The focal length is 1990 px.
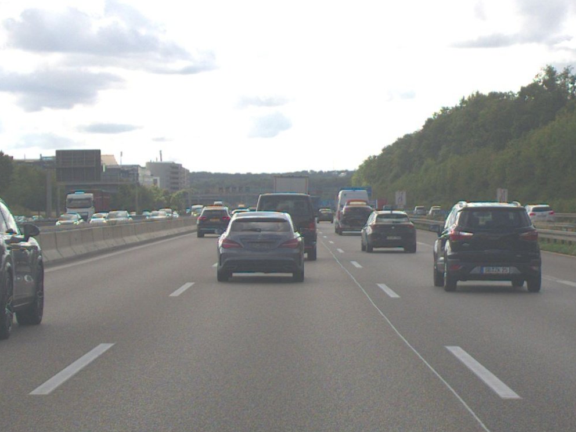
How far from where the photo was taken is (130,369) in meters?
18.2

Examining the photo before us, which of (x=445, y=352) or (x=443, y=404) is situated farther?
(x=445, y=352)

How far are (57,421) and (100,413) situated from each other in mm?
618

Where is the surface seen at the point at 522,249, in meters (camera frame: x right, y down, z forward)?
(4.09, 0.58, 34.55)

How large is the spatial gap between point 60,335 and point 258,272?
16277 millimetres

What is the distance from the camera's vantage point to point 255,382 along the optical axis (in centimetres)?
1702

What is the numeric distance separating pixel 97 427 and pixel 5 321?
783 cm

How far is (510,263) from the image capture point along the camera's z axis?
34512mm

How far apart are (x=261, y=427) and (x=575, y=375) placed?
509cm

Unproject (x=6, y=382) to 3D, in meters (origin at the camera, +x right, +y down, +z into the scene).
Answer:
(-2.36, 1.39, 16.72)

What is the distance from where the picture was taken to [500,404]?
50.2 ft

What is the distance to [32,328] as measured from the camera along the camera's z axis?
78.0 feet

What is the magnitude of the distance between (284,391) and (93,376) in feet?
6.83

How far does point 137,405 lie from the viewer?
14924 mm

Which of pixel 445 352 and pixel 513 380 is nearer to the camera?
pixel 513 380

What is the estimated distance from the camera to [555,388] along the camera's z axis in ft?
53.9

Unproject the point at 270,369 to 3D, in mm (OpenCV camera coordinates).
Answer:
(-163, 1408, 18455)

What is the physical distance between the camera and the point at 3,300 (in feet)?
69.0

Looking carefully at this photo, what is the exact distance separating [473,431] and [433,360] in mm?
6124

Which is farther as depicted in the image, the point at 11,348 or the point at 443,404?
the point at 11,348

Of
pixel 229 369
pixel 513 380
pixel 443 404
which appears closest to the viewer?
pixel 443 404

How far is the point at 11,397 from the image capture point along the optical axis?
610 inches

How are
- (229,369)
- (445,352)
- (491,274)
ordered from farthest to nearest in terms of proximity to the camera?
(491,274) → (445,352) → (229,369)
